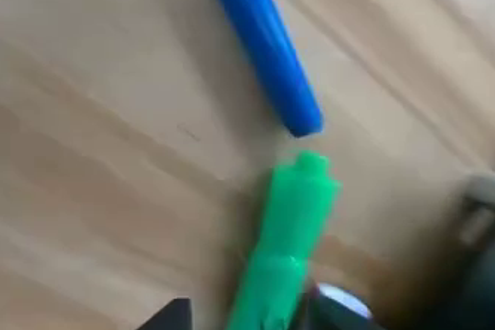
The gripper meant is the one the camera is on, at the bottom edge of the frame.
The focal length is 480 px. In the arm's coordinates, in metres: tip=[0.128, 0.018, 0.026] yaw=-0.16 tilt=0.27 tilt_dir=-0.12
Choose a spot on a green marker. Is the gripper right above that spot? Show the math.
Green marker: at (305, 188)
Spot straight below the gripper: (201, 243)
Gap right in the picture ≈ 0.027 m
Gap up in the picture ≈ 0.021 m
Picture right, in the arm's axes = (cos(yaw), sin(yaw)) = (cos(-0.16), sin(-0.16)) = (0.987, -0.159)
Picture up, in the arm's axes = (-sin(yaw), cos(yaw)) = (0.159, 0.987)
Move = gap right · picture right + gap up · picture up = 0.027 · (0.987, -0.159) + 0.021 · (0.159, 0.987) = (0.030, 0.016) m
New position = tip + move = (0.128, 0.018) + (0.030, 0.016) = (0.158, 0.034) m
Length of the move = √(0.030² + 0.016²) = 0.034 m
Lined up (within 0.02 m)? 0.034 ≥ 0.02, so no
